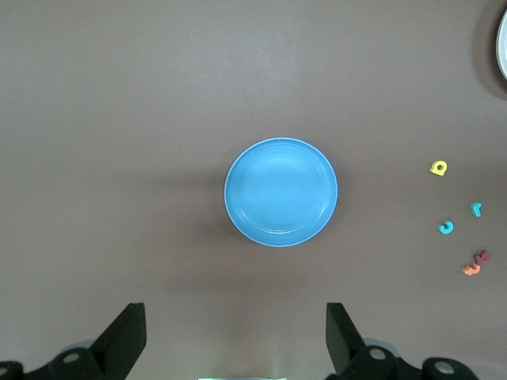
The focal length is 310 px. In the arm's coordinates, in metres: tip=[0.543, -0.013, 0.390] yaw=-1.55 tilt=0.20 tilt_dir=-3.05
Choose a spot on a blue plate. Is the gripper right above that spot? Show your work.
Blue plate: at (280, 194)
Spot straight below the gripper: (246, 165)
Error right in the image: about 0.061 m
Error up in the image: about -0.055 m
Image right, in the arm's axes = (cos(yaw), sin(yaw)) = (cos(-1.55), sin(-1.55)) = (0.021, -1.000)
Image up, in the arm's axes = (-sin(yaw), cos(yaw)) = (1.000, 0.021)
Move = error right * image right + error up * image up = 0.061 * (0.021, -1.000) + (-0.055) * (1.000, 0.021) = (-0.054, -0.062) m
New position = tip + move = (0.543, -0.013) + (-0.054, -0.062) = (0.489, -0.075) m
Distance to move = sqrt((-0.054)^2 + (-0.062)^2) = 0.082 m
Lined up (within 0.02 m)? 0.082 >= 0.02, so no
